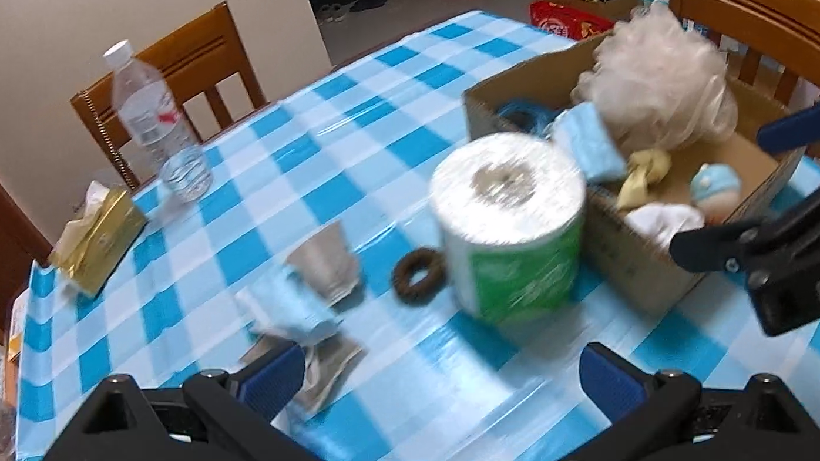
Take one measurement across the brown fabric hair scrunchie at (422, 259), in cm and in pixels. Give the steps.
Real size ≈ 4.4 cm
Edge pixels: (419, 248), (419, 303)
Size in pixels = 303 - 248 = 55 px
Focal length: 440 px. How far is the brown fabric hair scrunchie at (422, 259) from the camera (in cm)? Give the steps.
Depth = focal length · real size / size in pixels = 440 · 4.4 / 55 = 35.2 cm
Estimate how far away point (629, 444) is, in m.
0.065
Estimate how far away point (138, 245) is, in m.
0.460
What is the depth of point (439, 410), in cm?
28.4
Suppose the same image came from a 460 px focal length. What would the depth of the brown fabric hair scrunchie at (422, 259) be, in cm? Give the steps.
Depth = focal length · real size / size in pixels = 460 · 4.4 / 55 = 36.8 cm
